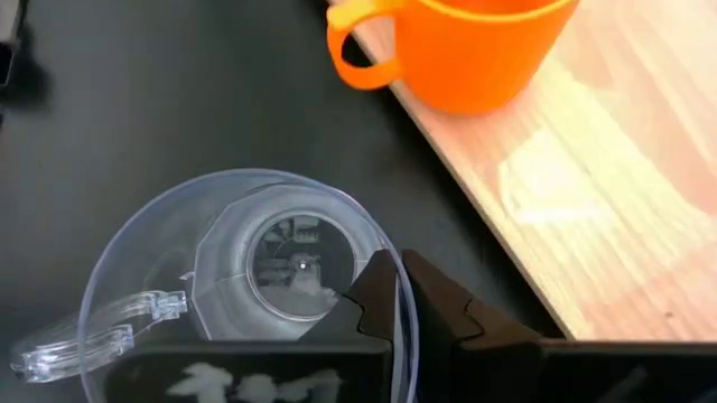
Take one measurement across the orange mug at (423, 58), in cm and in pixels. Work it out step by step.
Physical size ≈ 10.2 cm
Opposite edges: (332, 58), (542, 58)
Apparent size = 542 − 332 = 210 px
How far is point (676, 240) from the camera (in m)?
0.18
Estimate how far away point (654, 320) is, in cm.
17.7
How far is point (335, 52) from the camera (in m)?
0.18
